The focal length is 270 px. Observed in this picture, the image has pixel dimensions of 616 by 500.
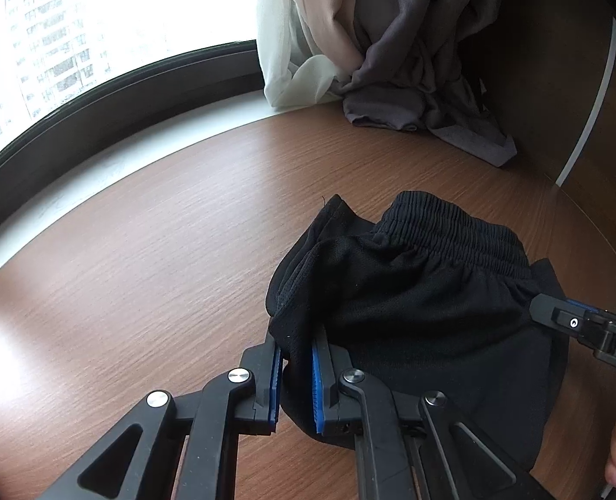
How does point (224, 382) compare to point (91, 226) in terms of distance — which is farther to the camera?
point (91, 226)

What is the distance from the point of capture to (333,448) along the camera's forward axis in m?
0.118

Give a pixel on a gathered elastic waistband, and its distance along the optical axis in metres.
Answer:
[450,232], 0.145 metres

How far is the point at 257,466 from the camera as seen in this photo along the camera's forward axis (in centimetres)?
11.0

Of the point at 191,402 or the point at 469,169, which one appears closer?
the point at 191,402

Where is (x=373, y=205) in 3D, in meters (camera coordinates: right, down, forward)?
(0.060, -0.040, 0.237)

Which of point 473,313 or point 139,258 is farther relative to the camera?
point 139,258

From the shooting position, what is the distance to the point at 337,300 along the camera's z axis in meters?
0.119

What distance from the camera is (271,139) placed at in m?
0.303

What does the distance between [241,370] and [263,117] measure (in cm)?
34.9

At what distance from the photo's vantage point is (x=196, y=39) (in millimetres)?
301

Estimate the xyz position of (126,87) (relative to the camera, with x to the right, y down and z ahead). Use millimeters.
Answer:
(-254, -236, 262)

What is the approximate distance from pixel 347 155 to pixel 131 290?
254mm

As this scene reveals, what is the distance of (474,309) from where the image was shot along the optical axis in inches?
5.05

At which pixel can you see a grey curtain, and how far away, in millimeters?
(419,72), 287 millimeters

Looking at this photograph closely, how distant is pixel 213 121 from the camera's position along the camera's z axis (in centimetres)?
33.7

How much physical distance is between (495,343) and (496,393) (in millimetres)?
31

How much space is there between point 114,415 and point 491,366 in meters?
0.235

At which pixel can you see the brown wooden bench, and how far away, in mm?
(147, 267), 188 mm

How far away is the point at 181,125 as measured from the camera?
0.335 metres
